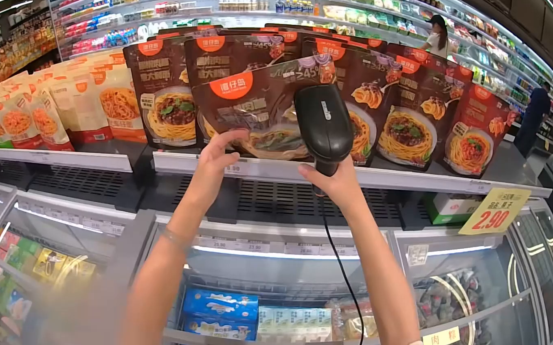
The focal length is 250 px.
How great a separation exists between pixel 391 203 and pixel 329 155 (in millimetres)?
626

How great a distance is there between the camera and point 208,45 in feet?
1.334

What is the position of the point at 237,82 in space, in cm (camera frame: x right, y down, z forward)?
(-4.4, -10.8, 28.2)

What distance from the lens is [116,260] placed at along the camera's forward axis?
0.627 metres

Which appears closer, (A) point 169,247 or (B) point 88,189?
(A) point 169,247

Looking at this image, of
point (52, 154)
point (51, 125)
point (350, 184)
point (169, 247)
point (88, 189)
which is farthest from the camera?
point (88, 189)

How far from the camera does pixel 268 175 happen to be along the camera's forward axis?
1.615 ft

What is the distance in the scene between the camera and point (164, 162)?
48.3 centimetres

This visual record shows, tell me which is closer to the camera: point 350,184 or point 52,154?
point 350,184

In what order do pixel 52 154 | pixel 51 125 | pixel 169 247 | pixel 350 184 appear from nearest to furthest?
pixel 169 247, pixel 350 184, pixel 51 125, pixel 52 154

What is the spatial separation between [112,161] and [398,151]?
658mm

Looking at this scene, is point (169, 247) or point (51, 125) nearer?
point (169, 247)

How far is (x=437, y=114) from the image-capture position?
17.59 inches

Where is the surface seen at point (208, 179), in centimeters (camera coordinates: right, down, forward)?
(-9.0, 1.0, 32.5)

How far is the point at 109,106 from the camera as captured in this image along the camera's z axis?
47.7cm

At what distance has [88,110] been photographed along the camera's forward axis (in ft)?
1.540

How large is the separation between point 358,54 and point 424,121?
0.219m

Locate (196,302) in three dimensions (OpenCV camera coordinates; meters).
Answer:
(-0.265, 0.454, 0.754)

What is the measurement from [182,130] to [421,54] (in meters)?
0.658

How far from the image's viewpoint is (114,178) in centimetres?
73.9

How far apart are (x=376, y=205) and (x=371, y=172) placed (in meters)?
0.334

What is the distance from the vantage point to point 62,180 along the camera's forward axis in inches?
27.99

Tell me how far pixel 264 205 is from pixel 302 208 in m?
0.112
